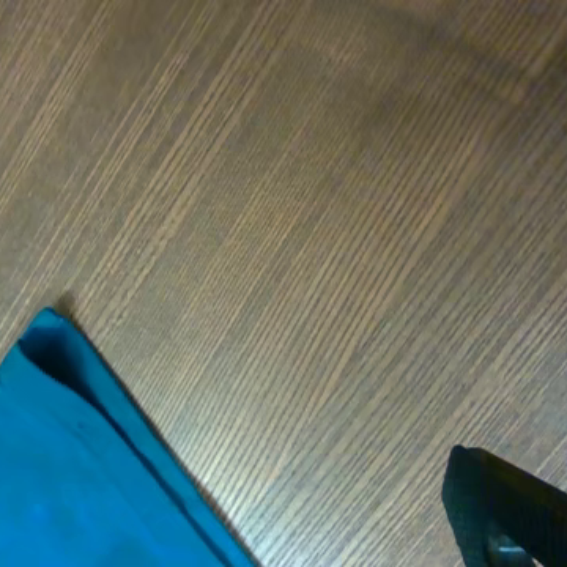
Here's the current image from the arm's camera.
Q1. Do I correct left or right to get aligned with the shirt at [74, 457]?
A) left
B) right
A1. A

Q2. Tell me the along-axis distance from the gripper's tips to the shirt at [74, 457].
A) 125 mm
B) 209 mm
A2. A

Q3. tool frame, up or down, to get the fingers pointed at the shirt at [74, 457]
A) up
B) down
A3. B

